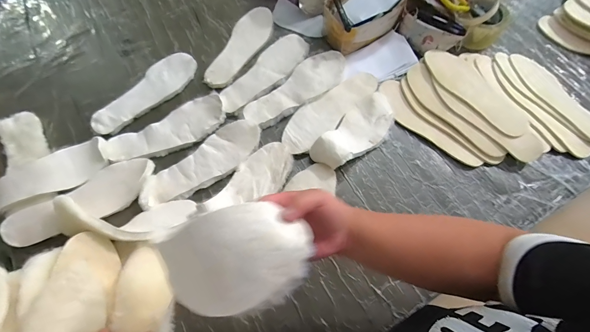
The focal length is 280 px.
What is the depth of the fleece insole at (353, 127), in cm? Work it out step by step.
Edge pixels: (313, 161), (386, 97)
True span: about 20.6 cm
Span in the image = sqrt((386 - 313)^2 + (161 - 97)^2) = 97 px
Depth = focal length * true span / span in the image = 280 * 20.6 / 97 = 59.5 cm
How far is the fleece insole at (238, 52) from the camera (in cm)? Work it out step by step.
Edge pixels: (270, 10), (207, 84)
True span: about 24.9 cm
Span in the image = sqrt((270 - 207)^2 + (84 - 10)^2) = 97 px
Depth = focal length * true span / span in the image = 280 * 24.9 / 97 = 71.9 cm
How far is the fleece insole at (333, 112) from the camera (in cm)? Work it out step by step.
Edge pixels: (286, 145), (370, 74)
True span: about 25.2 cm
Span in the image = sqrt((370 - 286)^2 + (145 - 74)^2) = 110 px
Depth = focal length * true span / span in the image = 280 * 25.2 / 110 = 64.1 cm
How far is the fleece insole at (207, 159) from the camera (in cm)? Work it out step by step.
Edge pixels: (142, 208), (259, 127)
True span: about 29.9 cm
Span in the image = sqrt((259 - 142)^2 + (208 - 127)^2) = 142 px
Depth = focal length * true span / span in the image = 280 * 29.9 / 142 = 59.0 cm
